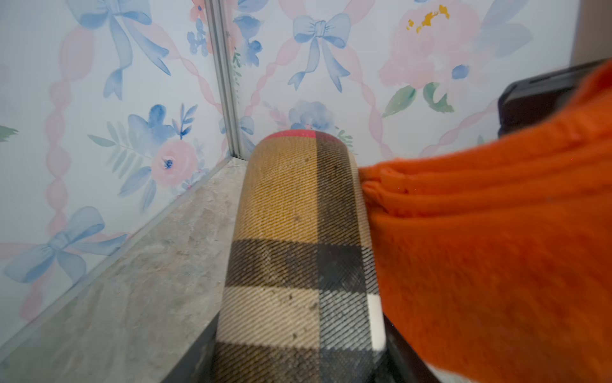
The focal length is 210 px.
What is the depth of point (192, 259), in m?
0.469
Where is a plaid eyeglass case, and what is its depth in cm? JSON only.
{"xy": [300, 329], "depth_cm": 6.8}
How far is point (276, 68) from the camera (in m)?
0.592
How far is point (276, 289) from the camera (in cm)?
7.3
